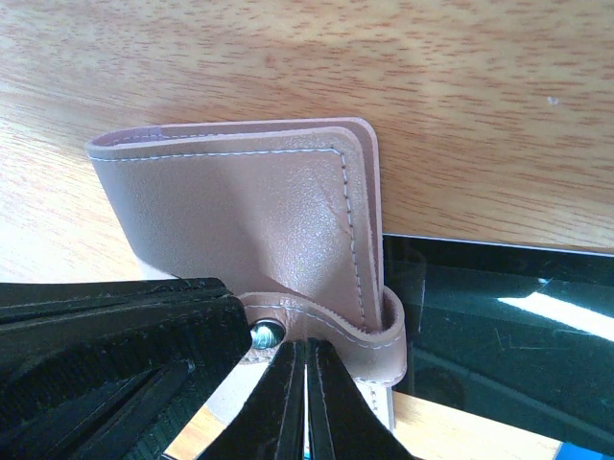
Along the viewing direction, how far away is the spot at pixel <557, 369>?
A) 6.1 in B) 3.3 in C) 11.2 in D) 20.4 in
Answer: B) 3.3 in
The spot at pixel <457, 115>: less than 2 in from camera?
A) Yes B) No
Answer: B) No
Estimate the camera's range to the spot at pixel <242, 280>.
A) 1.8 in B) 15.3 in C) 7.5 in D) 3.7 in
Answer: D) 3.7 in
How far is the spot at pixel <557, 369> located from the spot at pixel <56, 209>?
A) 3.7 in B) 7.1 in
Answer: B) 7.1 in
Estimate depth: the spot at pixel <216, 103>.
A) 3.6 in B) 2.6 in
Answer: A) 3.6 in
